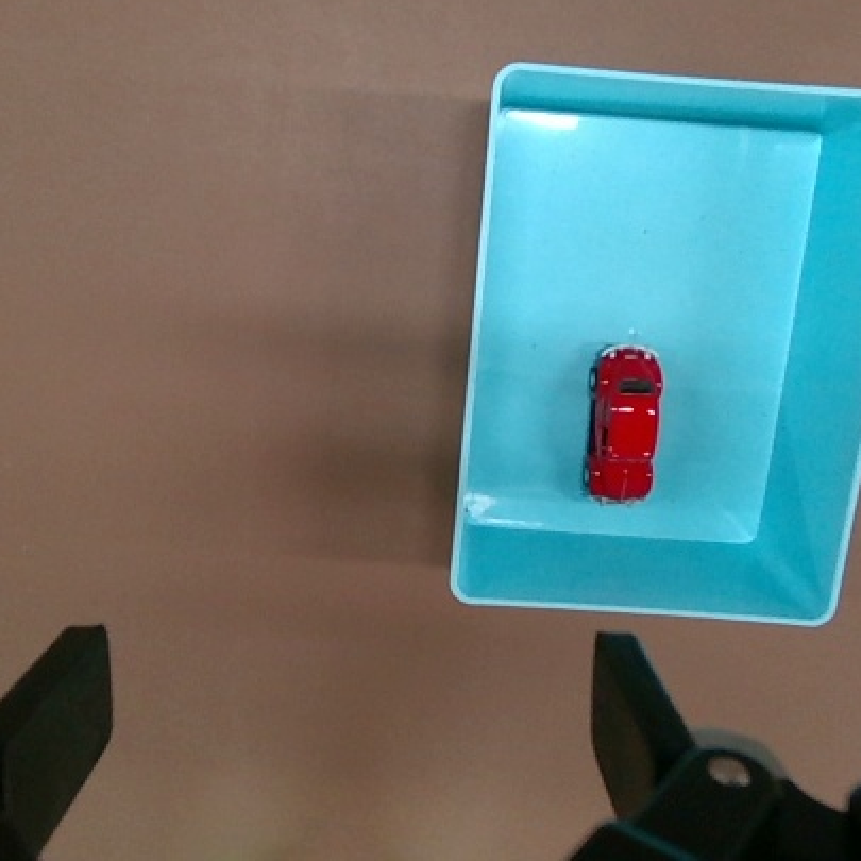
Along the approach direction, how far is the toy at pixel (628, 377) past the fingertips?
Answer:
38.4 centimeters
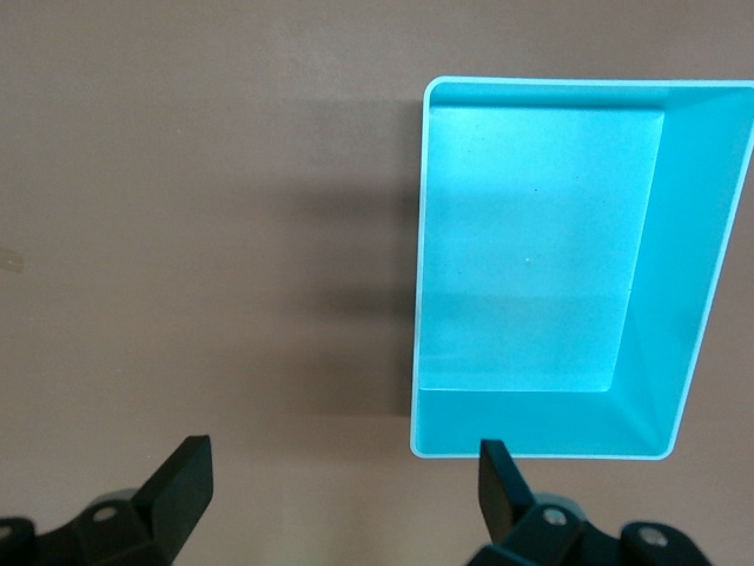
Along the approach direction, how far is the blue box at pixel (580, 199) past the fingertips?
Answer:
28.8 centimeters
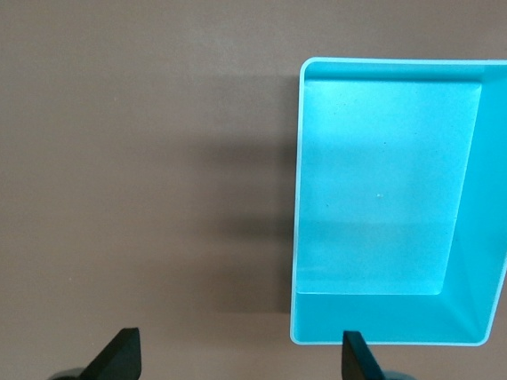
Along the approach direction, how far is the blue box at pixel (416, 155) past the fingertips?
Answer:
28.9 centimeters
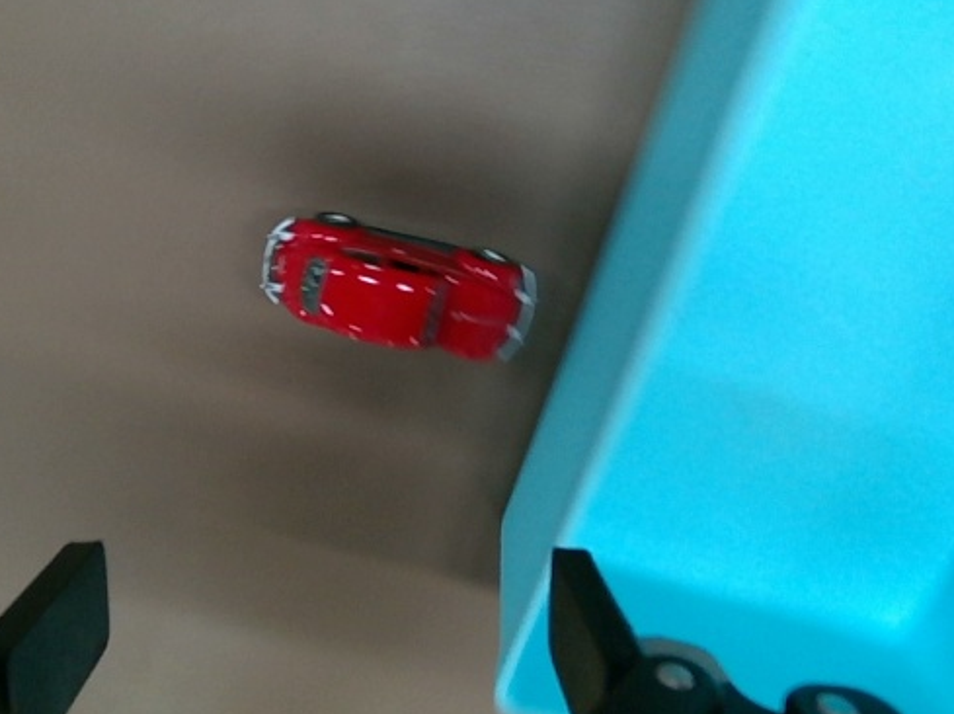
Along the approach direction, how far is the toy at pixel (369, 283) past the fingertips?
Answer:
13.9 centimeters
